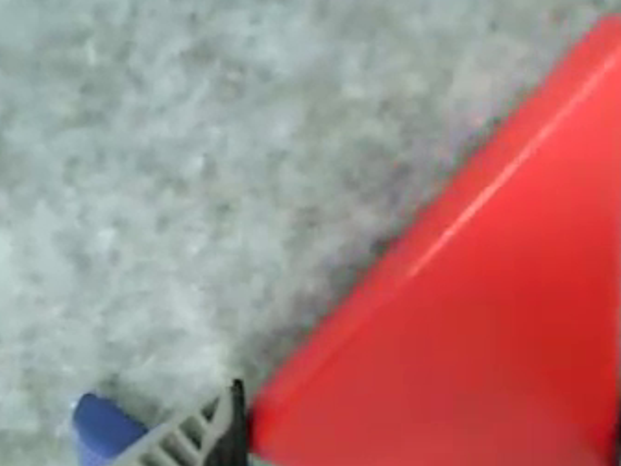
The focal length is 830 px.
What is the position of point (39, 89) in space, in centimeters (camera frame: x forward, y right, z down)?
(9.6, -3.0, -1.6)

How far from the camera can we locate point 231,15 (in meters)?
0.090

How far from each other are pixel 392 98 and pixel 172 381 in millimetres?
53

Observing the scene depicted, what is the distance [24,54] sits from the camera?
0.309ft

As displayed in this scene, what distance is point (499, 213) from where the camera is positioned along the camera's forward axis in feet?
0.301

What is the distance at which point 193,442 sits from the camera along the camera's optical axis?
0.109 meters

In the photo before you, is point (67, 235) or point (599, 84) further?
point (67, 235)

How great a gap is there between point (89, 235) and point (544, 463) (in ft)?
0.221

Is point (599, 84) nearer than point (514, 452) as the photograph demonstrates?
Yes

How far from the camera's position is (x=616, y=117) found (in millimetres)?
85

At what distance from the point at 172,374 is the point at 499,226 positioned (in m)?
0.053

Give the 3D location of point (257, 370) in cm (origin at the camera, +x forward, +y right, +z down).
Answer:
(11.6, -0.7, 1.9)

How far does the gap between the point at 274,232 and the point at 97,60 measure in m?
0.028

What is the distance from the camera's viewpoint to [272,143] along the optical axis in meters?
0.097

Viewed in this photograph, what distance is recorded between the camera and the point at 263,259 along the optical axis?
0.106 metres

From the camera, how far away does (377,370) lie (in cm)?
10.4

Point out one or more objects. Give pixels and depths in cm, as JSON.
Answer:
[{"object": "red triangle", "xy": [490, 368], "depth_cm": 10.3}]
